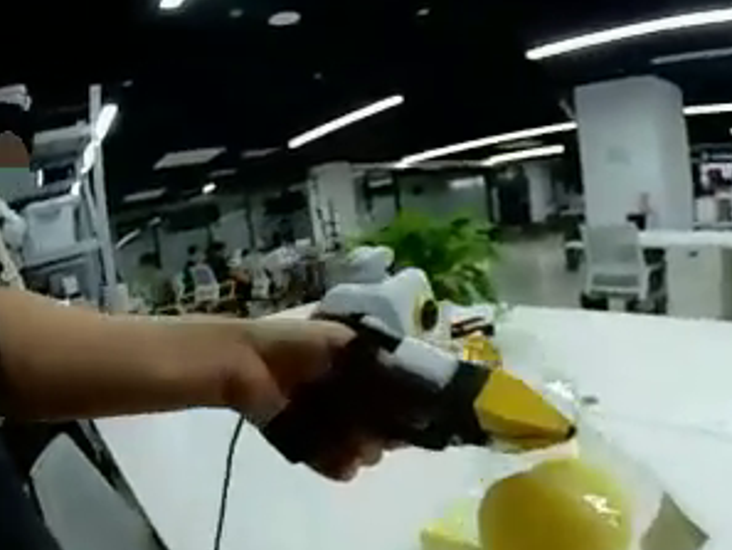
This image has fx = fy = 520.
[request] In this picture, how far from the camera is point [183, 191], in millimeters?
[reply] Looks like 5737 mm.
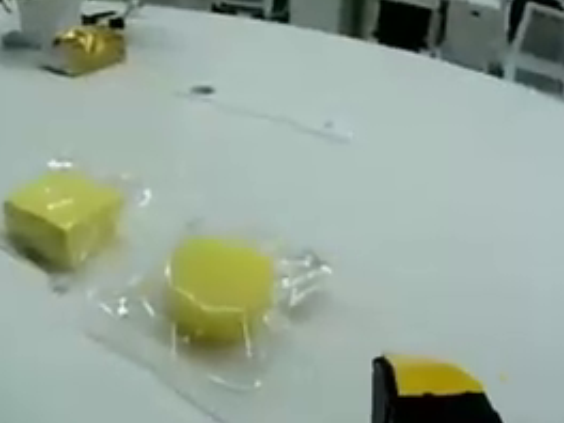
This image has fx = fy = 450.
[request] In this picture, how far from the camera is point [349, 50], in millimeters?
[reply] Looks like 1003 mm.
